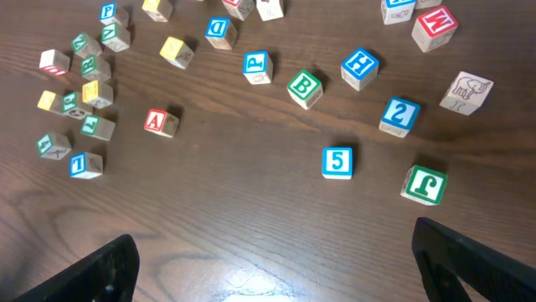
(1) Can I get the width of the blue-lettered block seen at (337, 155) in cm?
Solution: 3.0cm
(2) the depth at the cube seen at (436, 23) in cm?
Solution: 28.4cm
(3) Report the point-to-point distance between the cube seen at (436, 23) and the elephant seen at (470, 86). (Unit: cm)
Solution: 7.7cm
